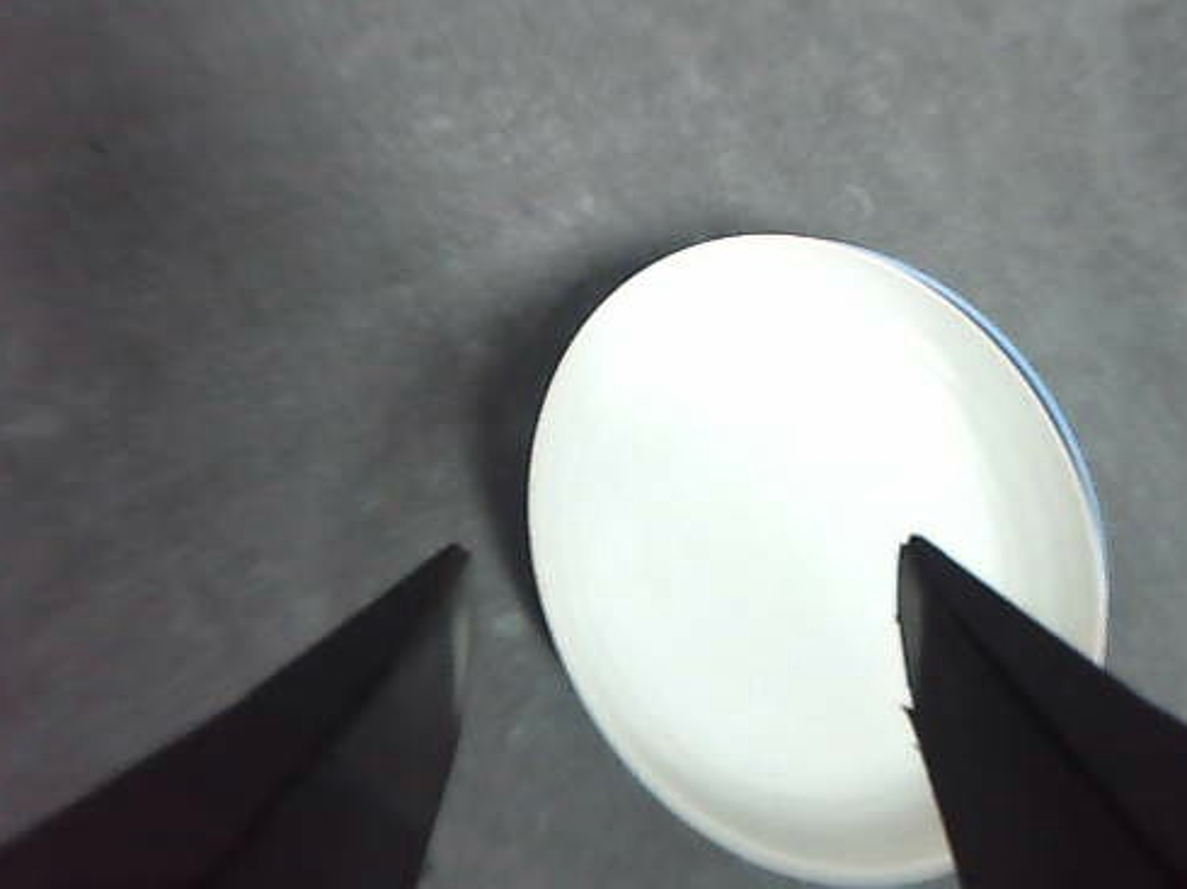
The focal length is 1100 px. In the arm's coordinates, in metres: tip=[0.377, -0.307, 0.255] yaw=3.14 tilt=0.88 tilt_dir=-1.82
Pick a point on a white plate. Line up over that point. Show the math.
White plate: at (776, 405)
Where the gripper would land: (476, 771)
Offset right in the picture ≈ 0.093 m
Offset up in the picture ≈ 0.119 m
Picture right, in the arm's axes = (cos(yaw), sin(yaw)) = (cos(3.14), sin(3.14)) = (-1.000, 0.002)
Picture up, in the arm's axes = (-sin(yaw), cos(yaw)) = (-0.002, -1.000)
Move = offset right · picture right + offset up · picture up = 0.093 · (-1.000, 0.002) + 0.119 · (-0.002, -1.000) = (-0.093, -0.119) m
New position = tip + move = (0.377, -0.307) + (-0.093, -0.119) = (0.284, -0.426) m
Length of the move = √((-0.093)² + (-0.119)²) = 0.151 m
Already lined up (within 0.02 m)? 0.151 ≥ 0.02, so no
